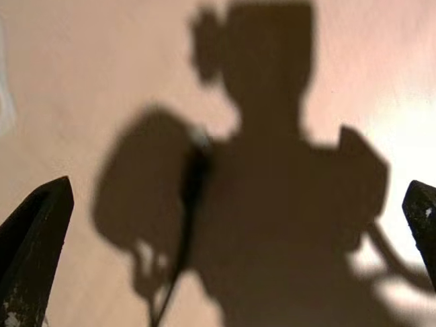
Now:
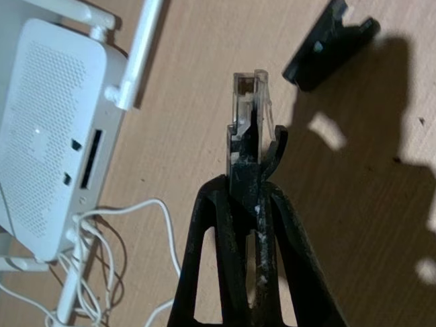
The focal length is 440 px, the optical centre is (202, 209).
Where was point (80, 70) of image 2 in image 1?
out of view
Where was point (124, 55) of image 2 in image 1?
out of view
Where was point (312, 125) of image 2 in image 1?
out of view
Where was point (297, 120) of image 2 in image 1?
out of view
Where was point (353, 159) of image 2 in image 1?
out of view
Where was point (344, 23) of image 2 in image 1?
out of view
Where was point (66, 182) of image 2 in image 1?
out of view
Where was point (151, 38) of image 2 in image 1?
out of view
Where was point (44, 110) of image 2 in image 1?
out of view
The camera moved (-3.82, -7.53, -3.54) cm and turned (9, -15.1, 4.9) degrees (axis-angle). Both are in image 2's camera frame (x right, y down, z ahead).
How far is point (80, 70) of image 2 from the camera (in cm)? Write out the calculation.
Match in image 1: out of view, so can't triangulate
Depth by eye ≈ 36.5 cm
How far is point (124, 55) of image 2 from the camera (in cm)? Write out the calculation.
Match in image 1: out of view, so can't triangulate
Depth by eye ≈ 37.0 cm
